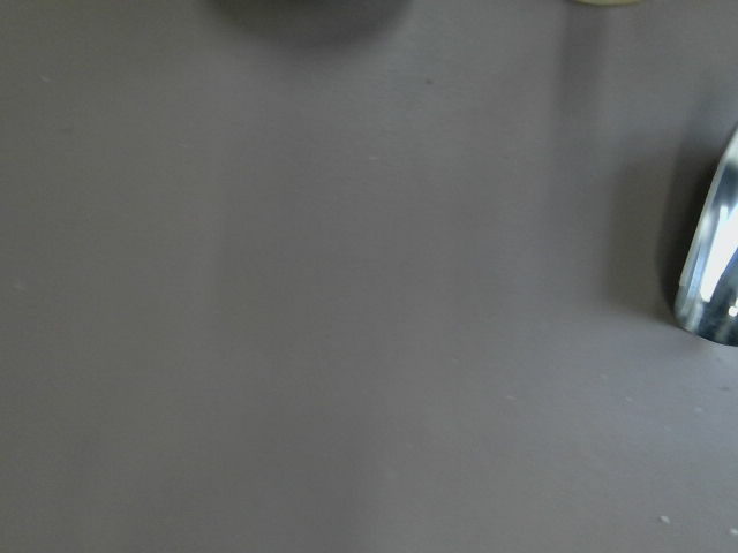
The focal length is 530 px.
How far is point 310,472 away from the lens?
0.287 metres

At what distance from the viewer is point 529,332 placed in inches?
11.83

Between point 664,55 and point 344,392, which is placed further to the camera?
point 664,55

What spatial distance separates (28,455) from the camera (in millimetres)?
284

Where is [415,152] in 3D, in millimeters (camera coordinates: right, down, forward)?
(27, -72, 312)

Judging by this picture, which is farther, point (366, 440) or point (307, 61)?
point (307, 61)

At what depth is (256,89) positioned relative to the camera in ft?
1.032

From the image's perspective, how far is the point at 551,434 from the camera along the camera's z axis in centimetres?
29.4

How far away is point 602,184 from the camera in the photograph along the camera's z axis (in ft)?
1.027

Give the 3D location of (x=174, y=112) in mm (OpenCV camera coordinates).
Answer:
(-114, -95, 311)

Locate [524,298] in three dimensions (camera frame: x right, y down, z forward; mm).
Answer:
(87, 14, 303)

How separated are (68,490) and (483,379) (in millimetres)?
231

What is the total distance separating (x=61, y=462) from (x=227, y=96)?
0.223 meters

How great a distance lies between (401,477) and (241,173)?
193mm

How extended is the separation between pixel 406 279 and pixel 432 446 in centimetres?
9.3

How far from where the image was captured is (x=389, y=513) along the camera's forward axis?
0.286 metres

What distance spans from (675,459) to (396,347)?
166 mm

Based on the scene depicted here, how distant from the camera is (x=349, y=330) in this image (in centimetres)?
29.8

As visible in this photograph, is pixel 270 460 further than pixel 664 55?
No

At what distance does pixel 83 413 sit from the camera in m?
0.288

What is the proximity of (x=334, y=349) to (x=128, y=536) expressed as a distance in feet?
0.477
